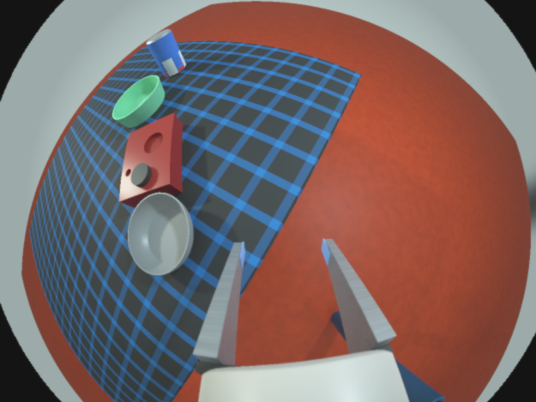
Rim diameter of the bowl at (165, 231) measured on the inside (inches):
4
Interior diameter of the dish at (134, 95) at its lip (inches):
5
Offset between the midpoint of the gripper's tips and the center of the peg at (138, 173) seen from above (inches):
9
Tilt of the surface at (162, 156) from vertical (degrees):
90
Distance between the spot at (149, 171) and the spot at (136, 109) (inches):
7
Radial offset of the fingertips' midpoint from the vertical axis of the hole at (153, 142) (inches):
10
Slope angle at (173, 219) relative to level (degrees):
0
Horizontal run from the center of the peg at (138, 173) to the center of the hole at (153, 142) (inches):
2
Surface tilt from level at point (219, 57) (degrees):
0
